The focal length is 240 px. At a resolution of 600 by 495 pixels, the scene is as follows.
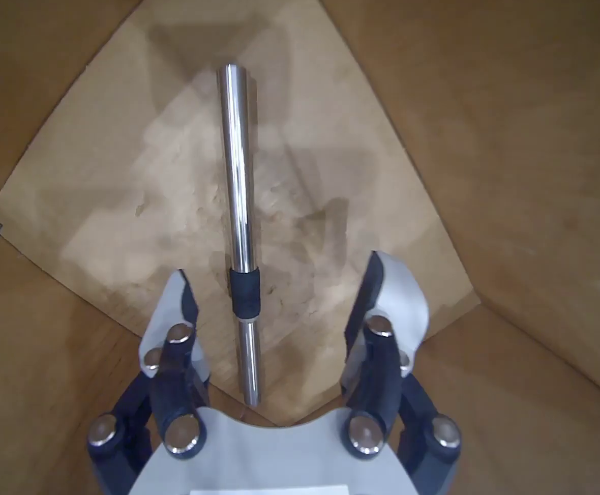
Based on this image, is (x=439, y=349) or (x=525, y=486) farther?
(x=439, y=349)

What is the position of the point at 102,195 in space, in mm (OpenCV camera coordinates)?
(-117, -31, 137)

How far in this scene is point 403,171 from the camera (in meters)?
0.16

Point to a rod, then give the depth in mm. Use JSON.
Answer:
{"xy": [236, 179], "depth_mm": 133}

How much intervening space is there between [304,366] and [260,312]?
67 mm

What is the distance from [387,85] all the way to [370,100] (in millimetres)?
14

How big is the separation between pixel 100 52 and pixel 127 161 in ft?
0.18

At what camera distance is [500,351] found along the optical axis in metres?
0.17

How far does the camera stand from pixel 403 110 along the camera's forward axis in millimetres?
130

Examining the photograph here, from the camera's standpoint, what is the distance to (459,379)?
174mm

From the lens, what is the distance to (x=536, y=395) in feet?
0.46

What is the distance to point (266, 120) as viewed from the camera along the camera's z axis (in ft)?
0.44

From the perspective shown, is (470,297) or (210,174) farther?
(470,297)

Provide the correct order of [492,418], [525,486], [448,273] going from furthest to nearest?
[448,273]
[492,418]
[525,486]

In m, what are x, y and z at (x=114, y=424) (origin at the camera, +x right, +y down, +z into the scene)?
(-0.053, 0.051, 0.065)

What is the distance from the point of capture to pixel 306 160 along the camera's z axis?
0.15 metres

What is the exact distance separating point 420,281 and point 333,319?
0.242ft

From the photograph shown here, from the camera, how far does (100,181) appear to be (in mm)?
134

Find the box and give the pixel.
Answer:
(526, 140)
